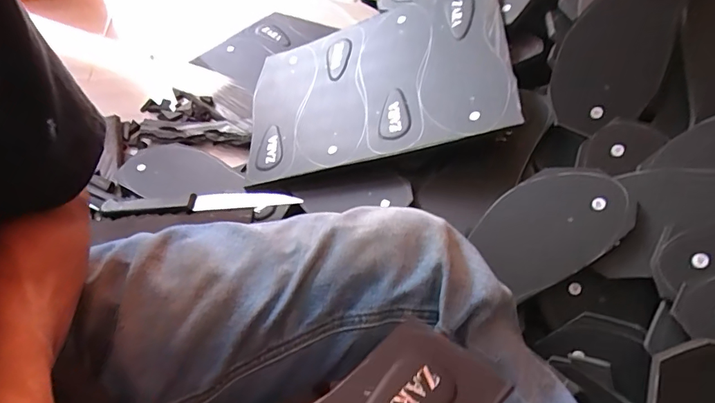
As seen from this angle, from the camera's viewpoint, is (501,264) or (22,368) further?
(501,264)

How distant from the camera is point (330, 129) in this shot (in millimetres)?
588

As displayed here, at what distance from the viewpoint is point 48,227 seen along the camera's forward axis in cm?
30.1

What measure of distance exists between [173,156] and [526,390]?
53.4 cm

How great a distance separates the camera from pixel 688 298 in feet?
1.246

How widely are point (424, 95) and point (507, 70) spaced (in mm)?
95

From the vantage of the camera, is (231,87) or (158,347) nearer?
(158,347)

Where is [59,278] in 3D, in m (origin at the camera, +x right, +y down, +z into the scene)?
(-0.194, 0.050, 0.287)

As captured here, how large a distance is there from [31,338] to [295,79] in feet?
1.752

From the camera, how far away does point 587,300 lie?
0.442 m

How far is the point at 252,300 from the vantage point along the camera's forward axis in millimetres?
347

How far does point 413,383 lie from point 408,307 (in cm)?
6.1

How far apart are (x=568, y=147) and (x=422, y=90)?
0.575 ft

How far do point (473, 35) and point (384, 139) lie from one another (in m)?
0.166

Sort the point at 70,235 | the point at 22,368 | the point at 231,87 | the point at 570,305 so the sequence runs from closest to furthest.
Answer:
the point at 22,368 < the point at 70,235 < the point at 570,305 < the point at 231,87

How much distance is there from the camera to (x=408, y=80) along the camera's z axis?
570 mm

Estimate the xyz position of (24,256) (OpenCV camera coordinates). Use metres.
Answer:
(-0.210, 0.035, 0.277)

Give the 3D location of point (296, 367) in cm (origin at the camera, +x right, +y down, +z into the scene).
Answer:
(-4.7, 12.7, 34.5)

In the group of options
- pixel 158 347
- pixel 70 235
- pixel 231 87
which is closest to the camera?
pixel 70 235

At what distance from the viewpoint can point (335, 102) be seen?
0.615 metres

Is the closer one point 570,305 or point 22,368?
point 22,368

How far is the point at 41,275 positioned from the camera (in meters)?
0.278

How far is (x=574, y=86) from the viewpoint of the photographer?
0.485 meters
